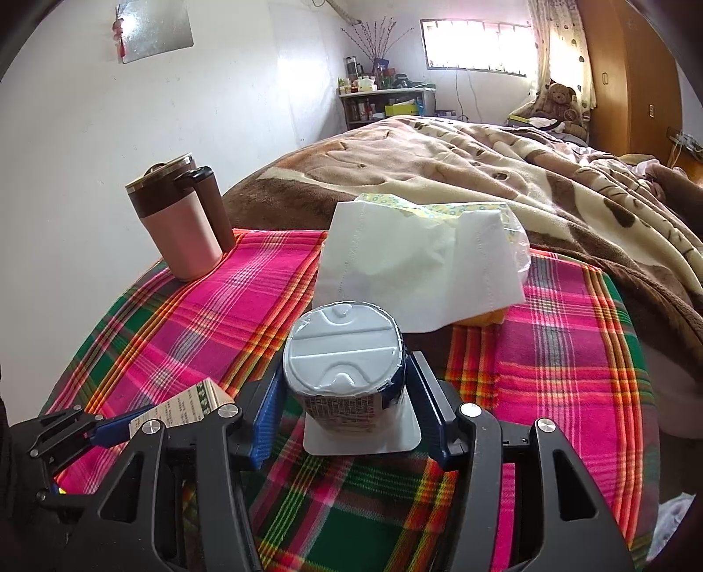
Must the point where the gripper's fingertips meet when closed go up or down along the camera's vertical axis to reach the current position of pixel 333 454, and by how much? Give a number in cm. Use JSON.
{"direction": "down", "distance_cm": 4.6}

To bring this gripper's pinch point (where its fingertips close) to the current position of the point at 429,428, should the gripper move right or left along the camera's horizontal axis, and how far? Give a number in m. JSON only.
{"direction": "right", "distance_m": 0.027}

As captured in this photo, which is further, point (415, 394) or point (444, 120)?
point (444, 120)

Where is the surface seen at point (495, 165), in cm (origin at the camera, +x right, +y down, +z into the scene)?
(39.1, -32.8, 56.7)

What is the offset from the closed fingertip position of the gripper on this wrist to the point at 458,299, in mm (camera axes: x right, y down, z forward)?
(58, -33, 3)

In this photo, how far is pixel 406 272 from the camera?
0.16m

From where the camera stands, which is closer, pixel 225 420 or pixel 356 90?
pixel 225 420

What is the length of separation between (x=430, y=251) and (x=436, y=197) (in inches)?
12.39

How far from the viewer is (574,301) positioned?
16.5 cm

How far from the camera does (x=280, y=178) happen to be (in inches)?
20.81

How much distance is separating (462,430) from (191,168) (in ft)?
1.01

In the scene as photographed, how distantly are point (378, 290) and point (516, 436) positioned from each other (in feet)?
0.37

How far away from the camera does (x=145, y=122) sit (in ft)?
2.40

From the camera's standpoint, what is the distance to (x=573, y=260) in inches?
7.86

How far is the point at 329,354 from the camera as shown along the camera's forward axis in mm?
98

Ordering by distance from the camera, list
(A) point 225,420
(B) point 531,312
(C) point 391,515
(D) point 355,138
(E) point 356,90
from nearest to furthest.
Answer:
(A) point 225,420, (C) point 391,515, (B) point 531,312, (D) point 355,138, (E) point 356,90

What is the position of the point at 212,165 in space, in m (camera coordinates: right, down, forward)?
(-0.652, -0.625, 1.119)

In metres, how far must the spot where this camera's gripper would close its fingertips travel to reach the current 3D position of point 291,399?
0.05

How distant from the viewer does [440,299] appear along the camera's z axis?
143 mm

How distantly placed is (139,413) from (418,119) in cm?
145.5

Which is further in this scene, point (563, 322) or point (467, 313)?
point (563, 322)

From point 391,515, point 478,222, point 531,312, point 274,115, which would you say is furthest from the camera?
point 274,115

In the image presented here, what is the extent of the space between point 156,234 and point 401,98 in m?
2.21

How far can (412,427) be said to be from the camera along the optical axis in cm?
12.5

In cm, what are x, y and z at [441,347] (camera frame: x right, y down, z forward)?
(6.3, 3.6, 16.5)

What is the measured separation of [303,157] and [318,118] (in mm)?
1459

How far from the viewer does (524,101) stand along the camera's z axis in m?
1.44
